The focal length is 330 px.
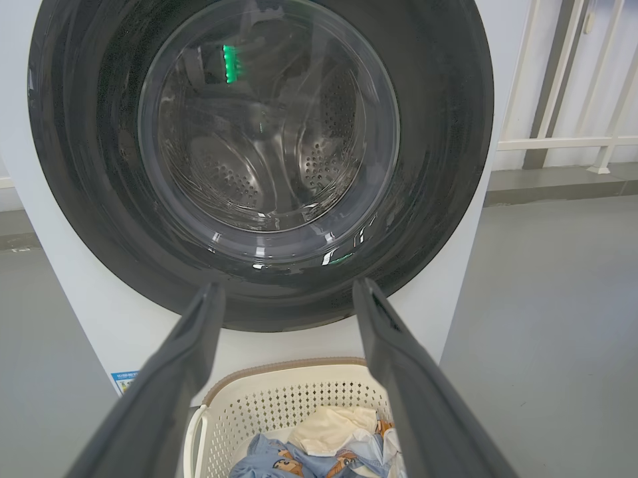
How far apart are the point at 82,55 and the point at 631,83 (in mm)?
1765

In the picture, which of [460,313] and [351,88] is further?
[460,313]

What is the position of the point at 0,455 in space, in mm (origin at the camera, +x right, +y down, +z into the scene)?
(-527, 362, 483)

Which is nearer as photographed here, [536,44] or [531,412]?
[531,412]

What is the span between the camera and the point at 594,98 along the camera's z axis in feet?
4.282

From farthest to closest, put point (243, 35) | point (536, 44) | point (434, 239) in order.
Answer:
point (536, 44), point (434, 239), point (243, 35)

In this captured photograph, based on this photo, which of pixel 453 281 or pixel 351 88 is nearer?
pixel 351 88

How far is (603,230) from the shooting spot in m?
1.134

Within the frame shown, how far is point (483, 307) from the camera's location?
81.4 cm

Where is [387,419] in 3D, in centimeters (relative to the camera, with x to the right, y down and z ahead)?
(9.7, 26.0, 47.4)

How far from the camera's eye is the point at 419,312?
544 mm

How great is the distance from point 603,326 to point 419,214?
66.5cm

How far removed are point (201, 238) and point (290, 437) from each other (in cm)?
33.0

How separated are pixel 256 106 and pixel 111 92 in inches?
5.89

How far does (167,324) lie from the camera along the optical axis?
0.451 meters

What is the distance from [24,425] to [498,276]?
1.111 meters

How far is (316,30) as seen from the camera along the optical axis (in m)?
0.330

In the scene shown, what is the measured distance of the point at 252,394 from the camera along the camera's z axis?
1.670ft

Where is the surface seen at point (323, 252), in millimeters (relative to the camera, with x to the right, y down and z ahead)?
(6, 20, 440)

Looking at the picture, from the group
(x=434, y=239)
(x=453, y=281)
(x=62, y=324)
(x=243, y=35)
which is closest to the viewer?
(x=243, y=35)

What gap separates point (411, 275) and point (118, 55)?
40.8cm

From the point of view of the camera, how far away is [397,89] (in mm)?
342

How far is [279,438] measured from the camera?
20.24 inches
